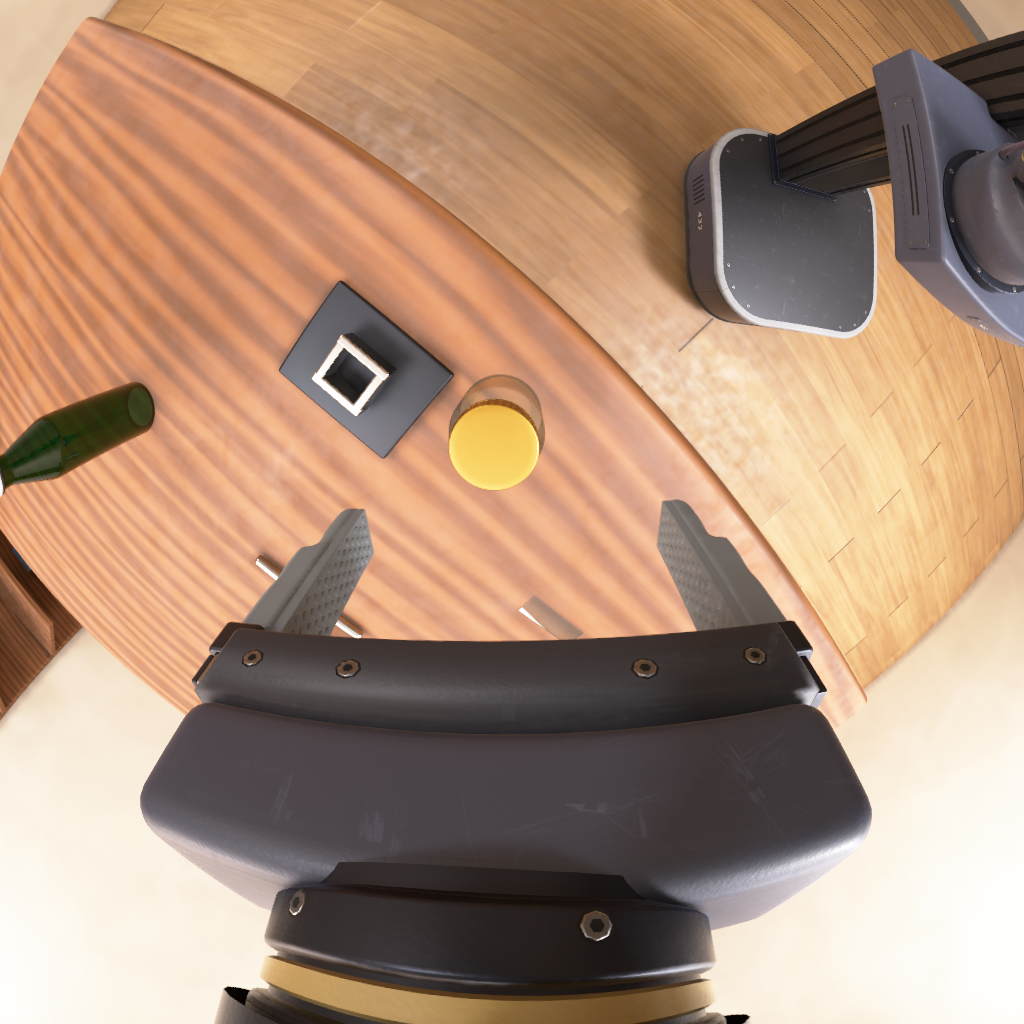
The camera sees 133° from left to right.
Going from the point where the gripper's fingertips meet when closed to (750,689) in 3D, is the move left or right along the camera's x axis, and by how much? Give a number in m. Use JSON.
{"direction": "right", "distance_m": 0.038}

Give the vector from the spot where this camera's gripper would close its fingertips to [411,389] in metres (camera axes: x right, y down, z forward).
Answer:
(-0.083, -0.107, 0.186)

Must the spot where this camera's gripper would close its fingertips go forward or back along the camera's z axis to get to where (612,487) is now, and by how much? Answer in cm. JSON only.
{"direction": "forward", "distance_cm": 22.9}

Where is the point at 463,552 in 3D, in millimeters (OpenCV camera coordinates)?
(-47, 39, 426)

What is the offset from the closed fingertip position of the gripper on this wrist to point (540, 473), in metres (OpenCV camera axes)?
(0.025, -0.040, 0.225)

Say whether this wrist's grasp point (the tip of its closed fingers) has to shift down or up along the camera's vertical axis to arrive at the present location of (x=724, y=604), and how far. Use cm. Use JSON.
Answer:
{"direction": "down", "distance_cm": 1.7}

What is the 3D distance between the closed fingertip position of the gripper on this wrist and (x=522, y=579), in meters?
0.281

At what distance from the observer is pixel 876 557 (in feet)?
4.415

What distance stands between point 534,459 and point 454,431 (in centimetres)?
5.3

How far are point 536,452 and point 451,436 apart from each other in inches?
2.14

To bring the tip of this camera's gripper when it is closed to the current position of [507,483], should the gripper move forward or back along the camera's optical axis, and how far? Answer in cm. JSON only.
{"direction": "forward", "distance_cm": 12.2}

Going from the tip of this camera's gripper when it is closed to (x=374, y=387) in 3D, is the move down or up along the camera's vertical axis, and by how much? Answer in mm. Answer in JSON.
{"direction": "up", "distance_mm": 103}

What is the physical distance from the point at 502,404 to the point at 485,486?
0.055 meters

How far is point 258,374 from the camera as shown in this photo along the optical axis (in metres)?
0.350

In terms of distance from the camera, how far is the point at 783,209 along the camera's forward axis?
680 millimetres

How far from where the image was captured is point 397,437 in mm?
368

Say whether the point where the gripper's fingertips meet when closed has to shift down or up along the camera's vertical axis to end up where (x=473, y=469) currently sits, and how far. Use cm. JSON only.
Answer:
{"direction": "up", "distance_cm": 3.3}

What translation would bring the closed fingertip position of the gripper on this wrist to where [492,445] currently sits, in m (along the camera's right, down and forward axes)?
(-0.012, -0.048, 0.111)

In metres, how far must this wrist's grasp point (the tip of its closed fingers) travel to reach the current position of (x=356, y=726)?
0.110

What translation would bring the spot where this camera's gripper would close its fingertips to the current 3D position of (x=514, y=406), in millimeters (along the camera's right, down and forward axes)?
(1, -72, 110)
